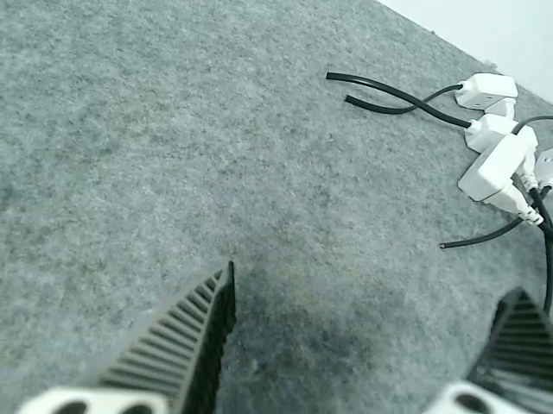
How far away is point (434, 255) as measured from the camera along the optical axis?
0.819 feet

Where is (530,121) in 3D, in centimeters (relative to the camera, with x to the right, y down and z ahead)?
(24.4, -8.3, 37.1)

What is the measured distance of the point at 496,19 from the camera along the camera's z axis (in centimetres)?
38.3

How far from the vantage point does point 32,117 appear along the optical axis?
18.5cm

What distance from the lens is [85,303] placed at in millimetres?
157

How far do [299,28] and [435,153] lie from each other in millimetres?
146

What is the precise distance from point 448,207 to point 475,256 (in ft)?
0.12

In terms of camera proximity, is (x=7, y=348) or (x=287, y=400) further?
(x=287, y=400)

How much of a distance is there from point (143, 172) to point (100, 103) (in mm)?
45

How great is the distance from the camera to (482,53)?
0.41 m

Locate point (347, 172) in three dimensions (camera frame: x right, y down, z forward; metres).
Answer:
(0.048, -0.024, 0.255)

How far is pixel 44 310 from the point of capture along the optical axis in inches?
5.93

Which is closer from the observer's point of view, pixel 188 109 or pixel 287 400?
pixel 287 400

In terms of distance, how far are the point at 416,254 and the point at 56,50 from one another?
0.24 meters

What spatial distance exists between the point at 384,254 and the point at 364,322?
0.152 feet

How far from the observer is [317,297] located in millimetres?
201

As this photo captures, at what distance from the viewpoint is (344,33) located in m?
0.34

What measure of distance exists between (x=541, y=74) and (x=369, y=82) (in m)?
0.25

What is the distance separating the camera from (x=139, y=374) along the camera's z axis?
0.255ft

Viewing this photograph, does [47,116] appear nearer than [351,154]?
Yes

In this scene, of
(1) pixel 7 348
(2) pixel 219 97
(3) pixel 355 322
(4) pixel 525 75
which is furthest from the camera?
(4) pixel 525 75

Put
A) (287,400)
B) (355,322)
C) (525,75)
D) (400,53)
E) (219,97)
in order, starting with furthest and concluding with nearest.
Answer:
(525,75)
(400,53)
(219,97)
(355,322)
(287,400)

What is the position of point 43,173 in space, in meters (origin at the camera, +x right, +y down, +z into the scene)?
(-0.103, -0.015, 0.175)
